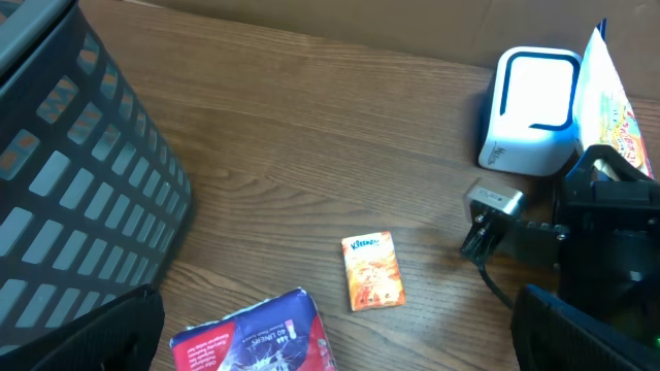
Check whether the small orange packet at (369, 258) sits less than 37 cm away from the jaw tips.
Yes

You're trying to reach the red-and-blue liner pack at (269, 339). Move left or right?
Left

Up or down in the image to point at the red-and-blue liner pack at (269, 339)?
Down

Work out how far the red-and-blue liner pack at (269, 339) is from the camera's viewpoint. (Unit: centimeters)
29.2 cm

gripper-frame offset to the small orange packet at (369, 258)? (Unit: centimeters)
4.0 cm right; 14.5 cm down; 20.5 cm forward

